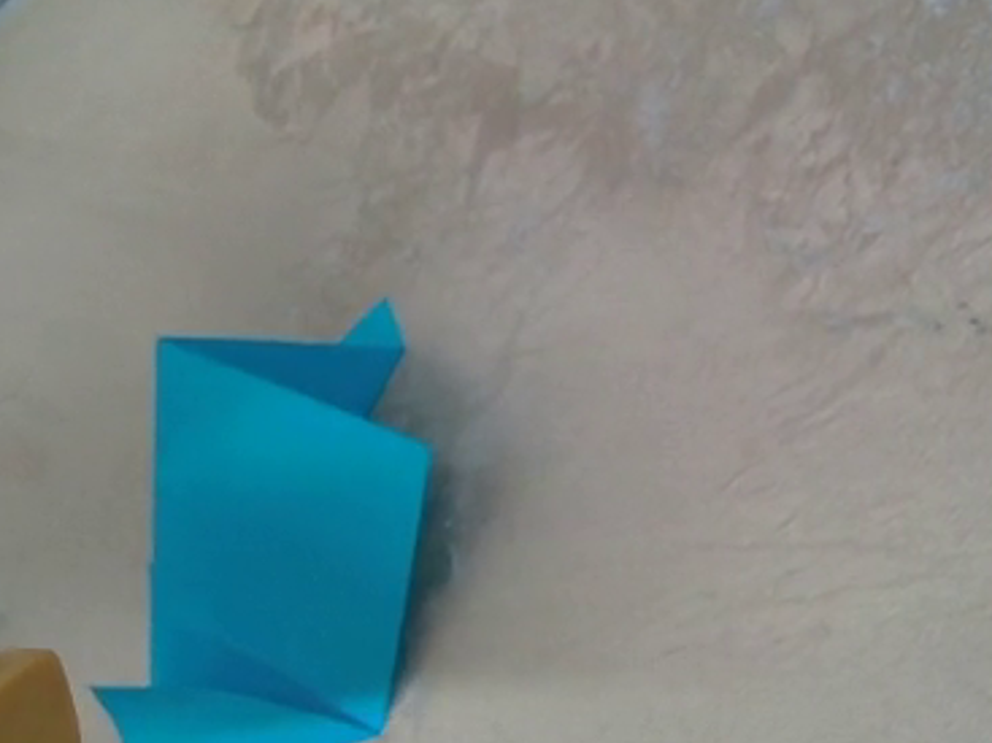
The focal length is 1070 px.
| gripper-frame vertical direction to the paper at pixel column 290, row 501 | down |
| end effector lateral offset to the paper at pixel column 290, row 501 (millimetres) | 79 to the left |
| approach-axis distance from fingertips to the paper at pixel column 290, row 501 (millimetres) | 183 |
